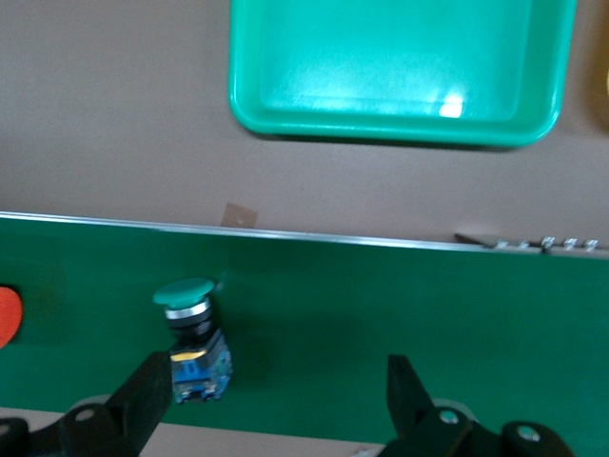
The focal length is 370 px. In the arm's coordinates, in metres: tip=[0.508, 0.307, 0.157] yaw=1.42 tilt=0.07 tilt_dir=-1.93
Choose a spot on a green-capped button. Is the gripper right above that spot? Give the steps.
Green-capped button: pixel (183, 294)
Where the gripper would land: (299, 302)
Offset right in the picture: about -0.077 m
Offset up in the picture: about 0.009 m
Picture right, in the arm's axes = (cos(yaw), sin(yaw)) = (cos(1.42), sin(1.42)) = (0.150, 0.989)
Picture up, in the arm's axes = (-sin(yaw), cos(yaw)) = (-0.989, 0.150)
Move = offset right * picture right + offset up * picture up = -0.077 * (0.150, 0.989) + 0.009 * (-0.989, 0.150) = (-0.020, -0.075) m
New position = tip + move = (0.508, 0.307) + (-0.020, -0.075) = (0.488, 0.232) m
Distance to move = sqrt((-0.020)^2 + (-0.075)^2) = 0.078 m
Lined up (within 0.02 m)? 0.078 >= 0.02, so no
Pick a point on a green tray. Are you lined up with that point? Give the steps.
Green tray: pixel (468, 71)
Where the gripper would land: (299, 302)
Offset right in the picture: about 0.133 m
Offset up in the picture: about 0.172 m
Picture right, in the arm's axes = (cos(yaw), sin(yaw)) = (cos(1.42), sin(1.42)) = (0.150, 0.989)
Picture up, in the arm's axes = (-sin(yaw), cos(yaw)) = (-0.989, 0.150)
Move = offset right * picture right + offset up * picture up = 0.133 * (0.150, 0.989) + 0.172 * (-0.989, 0.150) = (-0.150, 0.157) m
New position = tip + move = (0.508, 0.307) + (-0.150, 0.157) = (0.358, 0.464) m
Distance to move = sqrt((-0.150)^2 + 0.157^2) = 0.217 m
Lined up (within 0.02 m)? 0.217 >= 0.02, so no
